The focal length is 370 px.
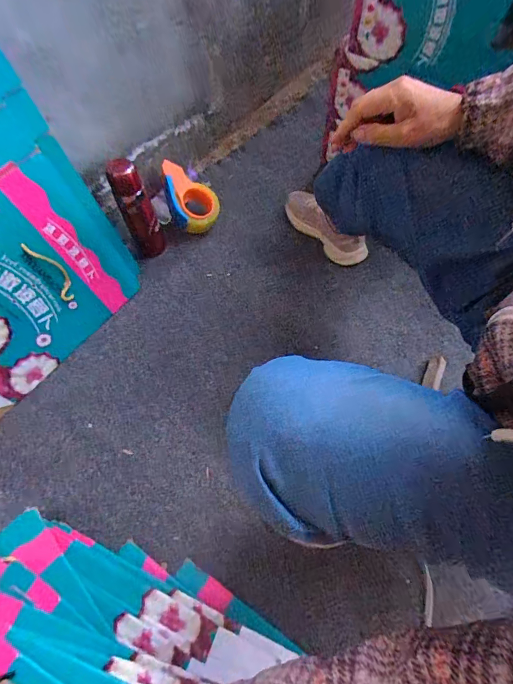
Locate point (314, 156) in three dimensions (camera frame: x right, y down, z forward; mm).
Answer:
(173, -553, 1094)

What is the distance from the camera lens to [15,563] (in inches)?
20.76

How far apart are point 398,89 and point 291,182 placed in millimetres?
822

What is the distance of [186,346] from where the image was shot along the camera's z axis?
79.5 centimetres

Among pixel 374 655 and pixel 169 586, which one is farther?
pixel 169 586

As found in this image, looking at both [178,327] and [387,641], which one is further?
[178,327]

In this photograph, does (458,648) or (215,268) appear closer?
(458,648)

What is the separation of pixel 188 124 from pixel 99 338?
0.614 metres

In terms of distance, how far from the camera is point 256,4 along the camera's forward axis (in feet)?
2.873

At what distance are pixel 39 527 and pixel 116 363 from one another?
0.332 m

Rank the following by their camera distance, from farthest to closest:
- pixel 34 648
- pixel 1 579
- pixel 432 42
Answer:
1. pixel 432 42
2. pixel 1 579
3. pixel 34 648

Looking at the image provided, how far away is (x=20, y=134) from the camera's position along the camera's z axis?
60.8cm

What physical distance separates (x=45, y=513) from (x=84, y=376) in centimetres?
26.5

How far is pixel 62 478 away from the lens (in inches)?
26.82

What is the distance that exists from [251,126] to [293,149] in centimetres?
18.5

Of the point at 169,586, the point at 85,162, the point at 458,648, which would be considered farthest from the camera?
the point at 85,162

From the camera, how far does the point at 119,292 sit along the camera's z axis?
841 millimetres

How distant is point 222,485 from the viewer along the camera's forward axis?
66.7 cm

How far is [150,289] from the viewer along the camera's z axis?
86.7cm

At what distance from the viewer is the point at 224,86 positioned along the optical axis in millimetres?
1042

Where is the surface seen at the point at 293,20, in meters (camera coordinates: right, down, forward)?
(0.102, -0.890, 1.014)

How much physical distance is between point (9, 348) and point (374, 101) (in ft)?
2.398

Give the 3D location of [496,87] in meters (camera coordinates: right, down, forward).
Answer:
(0.225, -0.239, 0.344)
